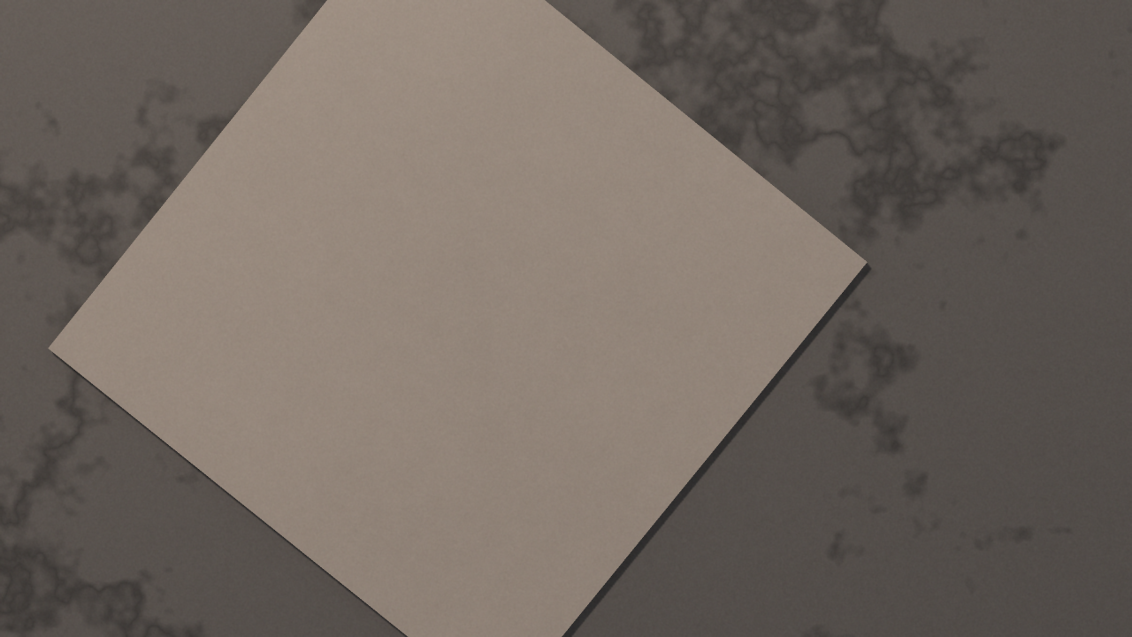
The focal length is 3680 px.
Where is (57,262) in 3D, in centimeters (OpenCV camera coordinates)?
(-9.5, -1.1, 69.2)

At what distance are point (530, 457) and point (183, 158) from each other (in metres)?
0.09

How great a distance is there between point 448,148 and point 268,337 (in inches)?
1.93

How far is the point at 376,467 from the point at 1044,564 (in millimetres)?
127

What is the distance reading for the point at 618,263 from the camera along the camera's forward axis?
688 millimetres

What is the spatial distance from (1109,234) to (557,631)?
128 millimetres

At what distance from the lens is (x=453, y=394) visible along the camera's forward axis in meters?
0.69

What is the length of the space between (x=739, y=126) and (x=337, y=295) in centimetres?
8.2

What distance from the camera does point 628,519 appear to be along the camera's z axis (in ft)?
2.27

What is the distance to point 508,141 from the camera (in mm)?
687

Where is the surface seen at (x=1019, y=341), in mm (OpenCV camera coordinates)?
(85, 4, 692)

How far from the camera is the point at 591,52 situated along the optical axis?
68.5cm

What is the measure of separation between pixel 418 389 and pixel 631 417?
0.04 m

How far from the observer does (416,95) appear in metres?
0.69

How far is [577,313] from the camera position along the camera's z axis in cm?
68.9

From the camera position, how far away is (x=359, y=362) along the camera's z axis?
68.9cm

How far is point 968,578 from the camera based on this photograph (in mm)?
696

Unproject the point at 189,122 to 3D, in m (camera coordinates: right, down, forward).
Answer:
(-0.071, -0.037, 0.690)
